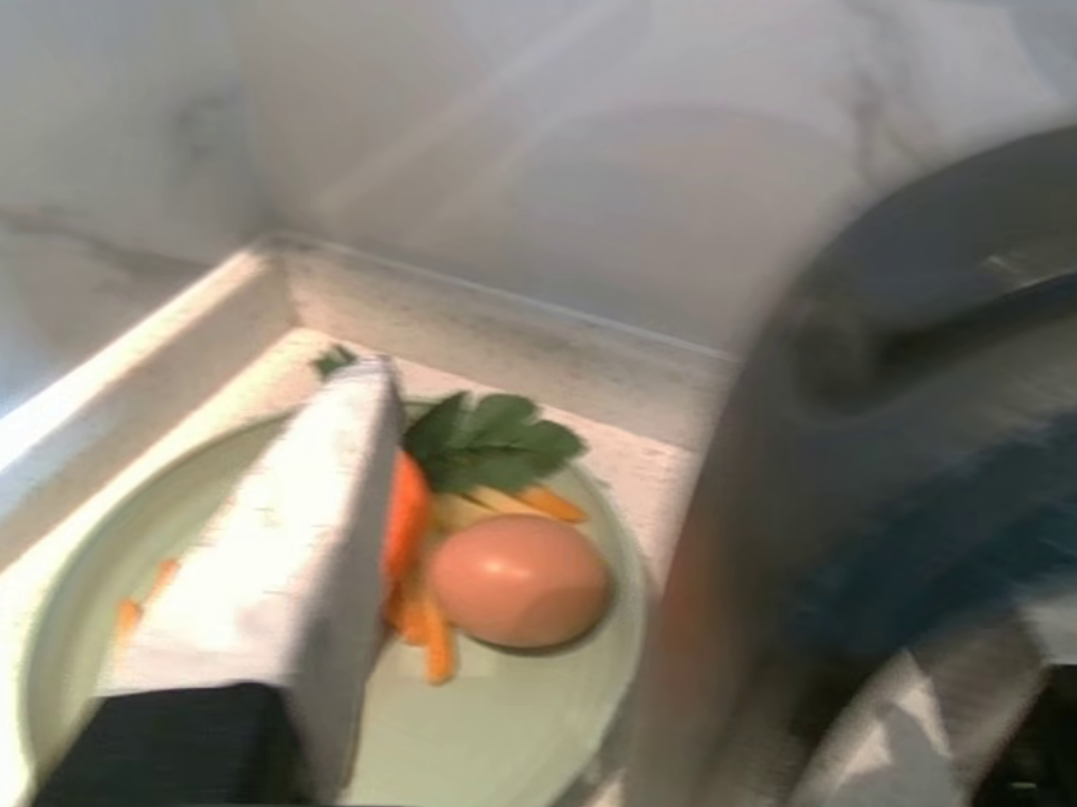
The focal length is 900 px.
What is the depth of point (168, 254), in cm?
40.1
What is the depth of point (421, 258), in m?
0.407
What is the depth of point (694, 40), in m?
0.283
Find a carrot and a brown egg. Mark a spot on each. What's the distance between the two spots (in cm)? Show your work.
Carrot: pixel (541, 492), depth ≈ 34.6 cm
Brown egg: pixel (517, 572), depth ≈ 29.5 cm
Offset in the image plane ≈ 2.4 cm
Depth offset = 34.6 − 29.5 = 5.1 cm
Straight-line distance = √(offset in the image plane² + depth offset²) = √(2.4² + 5.1²) = 5.6 cm
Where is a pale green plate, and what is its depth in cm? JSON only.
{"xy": [479, 745], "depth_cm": 28.6}
